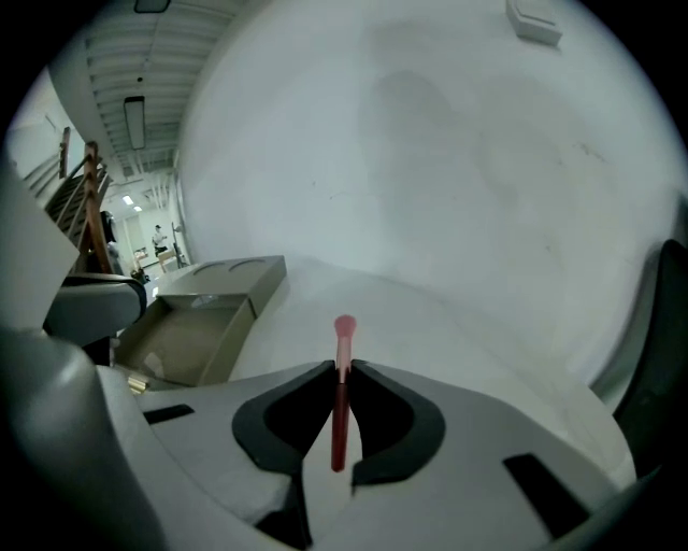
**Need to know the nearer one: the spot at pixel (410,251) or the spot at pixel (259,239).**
The spot at pixel (410,251) is the nearer one.

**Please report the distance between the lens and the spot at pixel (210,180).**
I'd estimate 79.6 centimeters.

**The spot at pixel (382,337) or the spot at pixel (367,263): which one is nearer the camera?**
The spot at pixel (382,337) is nearer.

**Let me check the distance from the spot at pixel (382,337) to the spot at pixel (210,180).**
Estimated: 133.6 centimeters.

